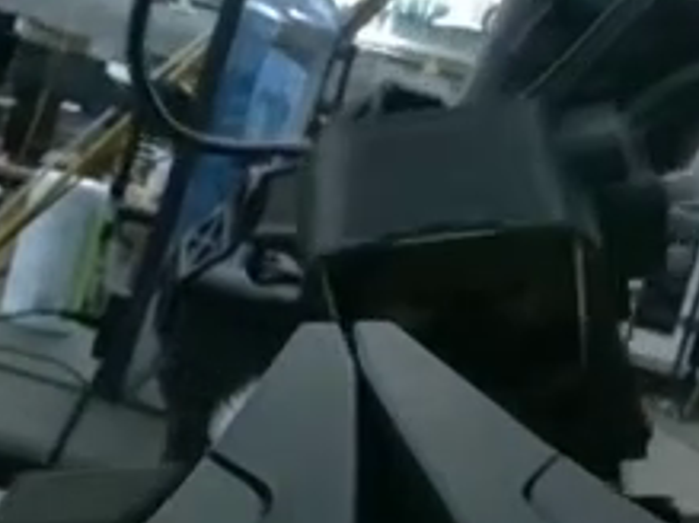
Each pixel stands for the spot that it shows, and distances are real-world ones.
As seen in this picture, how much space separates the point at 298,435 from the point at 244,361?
18.83 inches

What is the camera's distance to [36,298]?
136.1 cm

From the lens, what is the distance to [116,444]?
1.053m

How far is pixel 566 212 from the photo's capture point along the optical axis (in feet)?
0.554

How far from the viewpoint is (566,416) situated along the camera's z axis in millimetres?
188

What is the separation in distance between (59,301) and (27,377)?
204mm

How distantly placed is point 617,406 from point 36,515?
0.108 meters

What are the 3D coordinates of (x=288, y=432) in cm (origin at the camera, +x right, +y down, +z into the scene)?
(-0.5, 1.3, 8.0)

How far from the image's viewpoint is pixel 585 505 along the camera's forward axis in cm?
7.0

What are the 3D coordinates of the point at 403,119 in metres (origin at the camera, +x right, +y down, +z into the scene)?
(0.009, -0.026, 0.189)

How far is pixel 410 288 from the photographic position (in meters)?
0.175

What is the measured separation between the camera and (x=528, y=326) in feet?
0.592

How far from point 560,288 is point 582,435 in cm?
3.0

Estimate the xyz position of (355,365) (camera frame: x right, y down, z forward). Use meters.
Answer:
(0.000, 0.009, 0.096)

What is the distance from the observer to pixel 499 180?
17.5 centimetres

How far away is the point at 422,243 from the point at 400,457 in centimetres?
9.0

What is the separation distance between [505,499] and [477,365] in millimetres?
116

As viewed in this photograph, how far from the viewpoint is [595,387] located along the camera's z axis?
0.622ft
